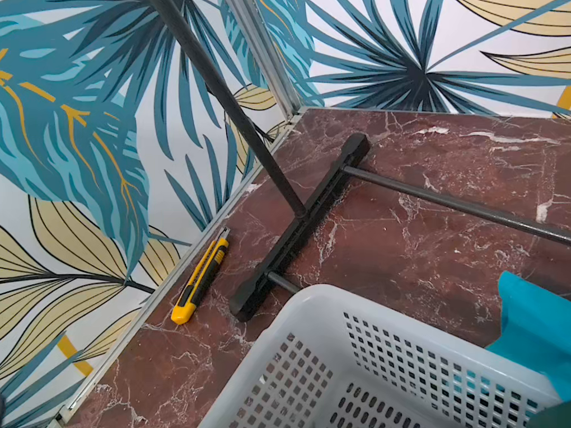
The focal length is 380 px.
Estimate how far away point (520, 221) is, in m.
0.42
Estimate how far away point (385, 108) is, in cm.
70.0
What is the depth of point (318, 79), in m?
0.73
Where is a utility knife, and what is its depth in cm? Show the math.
Location: (200, 284)
Endpoints: (174, 322), (227, 235)
Size in the image = √((227 − 174)² + (322 − 235)²) = 102 px
Actual size ≈ 14.3 cm
Depth = focal length × actual size ÷ size in the image = 380 × 14.3 ÷ 102 = 53.3 cm
